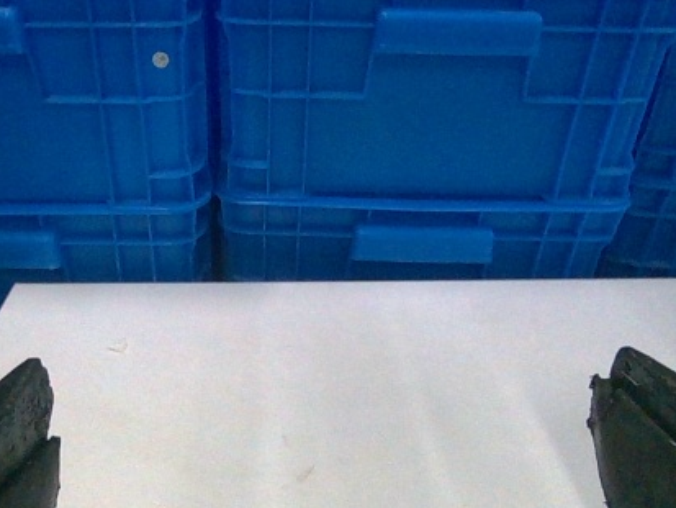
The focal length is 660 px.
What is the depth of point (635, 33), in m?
0.43
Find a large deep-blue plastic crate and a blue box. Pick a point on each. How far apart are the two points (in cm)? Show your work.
Large deep-blue plastic crate: at (483, 71), depth ≈ 44.9 cm
Blue box: at (319, 236), depth ≈ 51.3 cm
Difference in the image plane ≈ 15.5 cm
Depth difference = 51.3 − 44.9 = 6.4 cm
Distance = √(difference in the image plane² + depth difference²) = √(15.5² + 6.4²) = 16.8 cm
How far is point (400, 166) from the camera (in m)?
0.49
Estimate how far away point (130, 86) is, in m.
0.43
